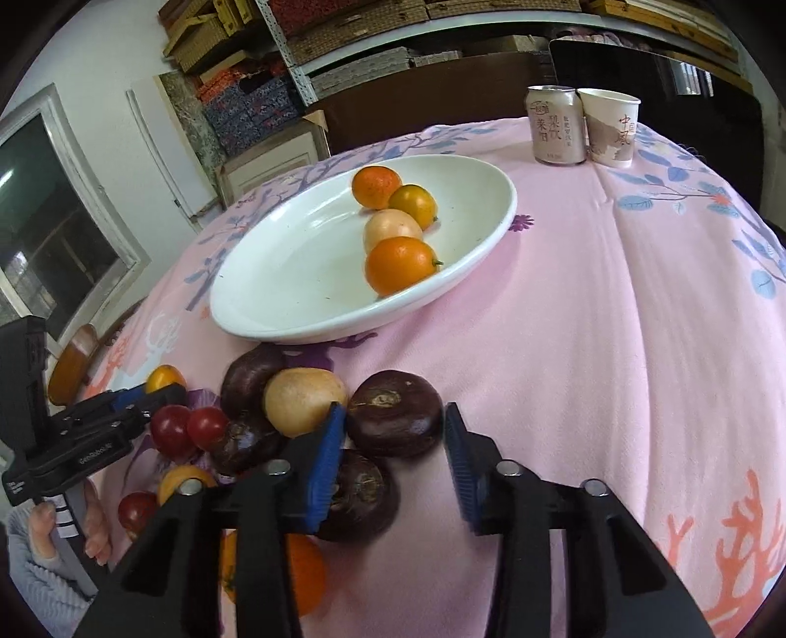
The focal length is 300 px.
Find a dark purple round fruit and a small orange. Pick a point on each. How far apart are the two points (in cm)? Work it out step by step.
Dark purple round fruit: pixel (394, 412), depth ~ 11.2 cm
Small orange: pixel (399, 262), depth ~ 15.3 cm
Gap across the image ~ 6.7 cm
Depth gap = 15.3 - 11.2 = 4.1 cm
Total distance = sqrt(gap across the image**2 + depth gap**2) = sqrt(6.7**2 + 4.1**2) = 7.9 cm
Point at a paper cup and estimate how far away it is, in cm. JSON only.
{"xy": [607, 118], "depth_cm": 18.7}
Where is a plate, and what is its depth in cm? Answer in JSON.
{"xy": [293, 280], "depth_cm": 23.8}
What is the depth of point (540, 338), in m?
0.140
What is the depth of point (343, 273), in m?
0.219
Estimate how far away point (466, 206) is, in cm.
22.5
